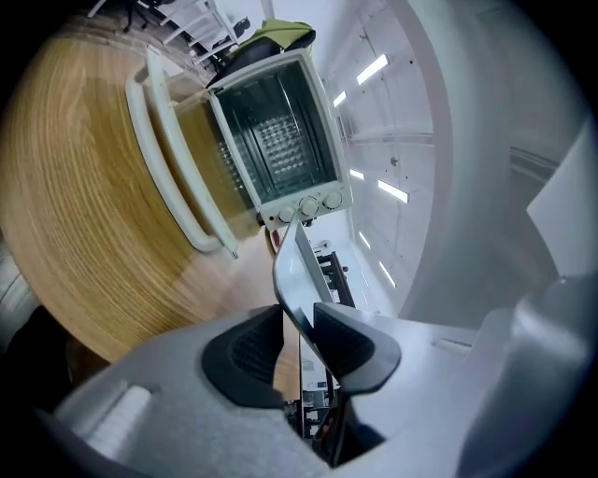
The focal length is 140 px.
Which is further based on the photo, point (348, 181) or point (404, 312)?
point (404, 312)

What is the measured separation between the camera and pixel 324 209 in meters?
0.380

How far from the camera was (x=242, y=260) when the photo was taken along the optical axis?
0.282 metres

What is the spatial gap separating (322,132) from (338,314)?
0.382 metres

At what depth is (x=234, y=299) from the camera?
22.2cm

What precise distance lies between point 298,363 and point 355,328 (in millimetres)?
461

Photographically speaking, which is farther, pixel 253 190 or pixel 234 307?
pixel 253 190

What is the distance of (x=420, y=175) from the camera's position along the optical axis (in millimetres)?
2392

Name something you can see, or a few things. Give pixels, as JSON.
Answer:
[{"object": "toaster oven", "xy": [279, 140]}, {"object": "table", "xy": [84, 186]}, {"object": "baking tray", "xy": [291, 272]}]

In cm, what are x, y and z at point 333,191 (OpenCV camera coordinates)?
(9.2, -12.1, 35.4)

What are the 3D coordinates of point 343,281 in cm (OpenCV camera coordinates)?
(37.0, 35.5, 109.3)

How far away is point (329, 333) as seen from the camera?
0.255 ft

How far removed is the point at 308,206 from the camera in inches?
14.44

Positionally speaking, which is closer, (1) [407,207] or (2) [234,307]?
(2) [234,307]

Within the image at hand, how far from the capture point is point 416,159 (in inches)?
90.81

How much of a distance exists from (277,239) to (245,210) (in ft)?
0.586

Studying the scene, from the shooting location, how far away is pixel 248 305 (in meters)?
0.252
